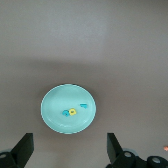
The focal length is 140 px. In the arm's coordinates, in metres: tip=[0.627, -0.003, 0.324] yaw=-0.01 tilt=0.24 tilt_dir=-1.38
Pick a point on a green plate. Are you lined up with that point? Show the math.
Green plate: at (60, 99)
Where the gripper would land: (70, 73)
Gap right in the picture ≈ -0.042 m
Gap up in the picture ≈ -0.095 m
Picture right, in the arm's axes = (cos(yaw), sin(yaw)) = (cos(-0.01), sin(-0.01)) = (1.000, -0.010)
Picture up, in the arm's axes = (-sin(yaw), cos(yaw)) = (0.010, 1.000)
Move = gap right × picture right + gap up × picture up = -0.042 × (1.000, -0.010) + (-0.095) × (0.010, 1.000) = (-0.043, -0.095) m
New position = tip + move = (0.627, -0.003) + (-0.043, -0.095) = (0.584, -0.098) m
Length of the move = √((-0.043)² + (-0.095)²) = 0.104 m
Lined up (within 0.02 m)? 0.104 ≥ 0.02, so no
